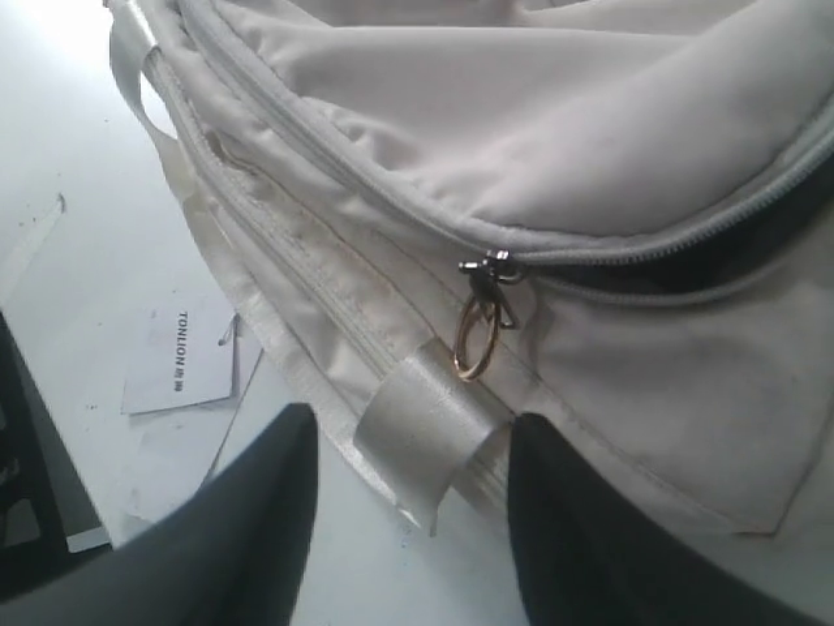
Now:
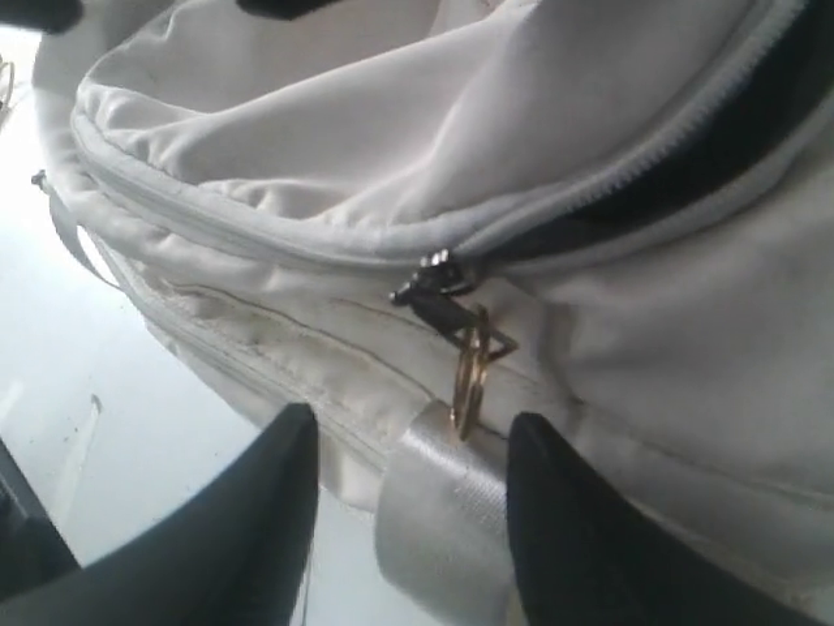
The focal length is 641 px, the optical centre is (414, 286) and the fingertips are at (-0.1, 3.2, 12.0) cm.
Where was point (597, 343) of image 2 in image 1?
[569, 346]
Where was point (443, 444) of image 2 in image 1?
[437, 370]
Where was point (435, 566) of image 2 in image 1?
[406, 445]
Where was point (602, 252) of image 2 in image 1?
[602, 297]
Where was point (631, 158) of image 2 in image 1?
[648, 247]
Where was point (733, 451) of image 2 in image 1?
[619, 438]
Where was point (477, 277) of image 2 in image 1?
[521, 277]
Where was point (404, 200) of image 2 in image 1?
[486, 200]
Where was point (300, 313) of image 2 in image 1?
[341, 228]
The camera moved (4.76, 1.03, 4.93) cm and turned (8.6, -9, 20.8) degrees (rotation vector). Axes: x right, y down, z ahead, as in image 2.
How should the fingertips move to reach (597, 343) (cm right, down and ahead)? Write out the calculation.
Same point in image 1: (569, 346)
Lens distortion: small
Without the rotation = (569, 346) rotated by (-8.6, 9, -20.8) degrees = (713, 366)
Disparity in x = 713 - 597 = 116 px
Pixels from centre = 713 - 414 = 299 px
Depth = (focal length * move right - pixels from centre * move ahead) / disparity = (641 * 4.76 - 299 * 4.93) / 116 = (3051.16 - 1474.07) / 116 = 1577.09 / 116 = 13.6 cm
Right of the camera = (x - centre x) * depth / focal length = (597 - 414) * 13.6 / 641 = 3.9 cm
Down from the camera = (y - centre y) * depth / focal length = (343 - 286) * 13.6 / 641 = 1.2 cm
From the fingertips = (right, down, depth) - fingertips = (3.9, 1.2, 13.6) - (-0.1, 3.2, 12.0) = (4.0, -2.0, 1.6) cm
Between the fingers? no
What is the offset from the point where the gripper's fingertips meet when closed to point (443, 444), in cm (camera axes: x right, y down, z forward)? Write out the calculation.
Same point in image 1: (437, 370)
Lens distortion: small
Without the rotation = (437, 370) rotated by (-8.6, 9, -20.8) degrees = (588, 438)
Disparity in x = 588 - 443 = 145 px
Pixels from centre = 588 - 414 = 174 px
Depth = (focal length * move right - pixels from centre * move ahead) / disparity = (641 * 4.76 - 174 * 4.93) / 145 = (3051.16 - 857.82) / 145 = 2193.34 / 145 = 15.1 cm
Right of the camera = (x - centre x) * depth / focal length = (443 - 414) * 15.1 / 641 = 0.7 cm
Down from the camera = (y - centre y) * depth / focal length = (444 - 286) * 15.1 / 641 = 3.7 cm
From the fingertips = (right, down, depth) - fingertips = (0.7, 3.7, 15.1) - (-0.1, 3.2, 12.0) = (0.8, 0.5, 3.1) cm
Between the fingers? no
